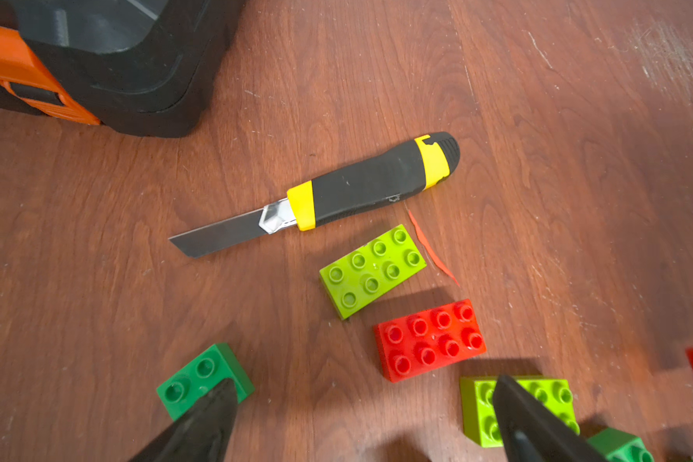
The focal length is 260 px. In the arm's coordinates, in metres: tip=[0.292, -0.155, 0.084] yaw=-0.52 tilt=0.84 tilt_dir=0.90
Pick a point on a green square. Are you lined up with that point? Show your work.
Green square: pixel (190, 379)
Going straight down, the gripper lands at: (349, 365)
Offset right in the picture ~ -0.084 m
Offset up in the picture ~ -0.003 m
Picture right, in the arm's axes = (cos(yaw), sin(yaw)) = (cos(-0.52), sin(-0.52)) = (0.868, -0.497)
Picture up, in the arm's axes = (-sin(yaw), cos(yaw)) = (0.497, 0.868)
Move = offset right * picture right + offset up * picture up = -0.084 * (0.868, -0.497) + (-0.003) * (0.497, 0.868) = (-0.074, 0.039) m
Target = tip + move = (0.292, -0.155) + (-0.074, 0.039) = (0.218, -0.116) m
Distance to move = sqrt((-0.074)**2 + 0.039**2) = 0.084 m
Lined up (within 0.02 m)? 0.084 >= 0.02, so no
